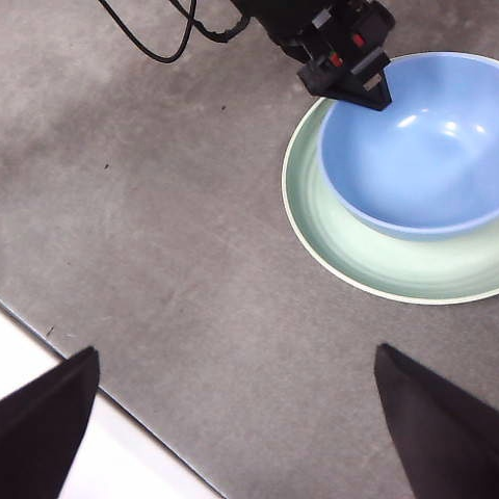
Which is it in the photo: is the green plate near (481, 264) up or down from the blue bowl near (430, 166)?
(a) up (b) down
(b)
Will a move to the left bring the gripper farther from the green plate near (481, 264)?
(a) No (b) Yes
(b)
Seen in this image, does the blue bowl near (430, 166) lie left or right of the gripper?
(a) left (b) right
(b)
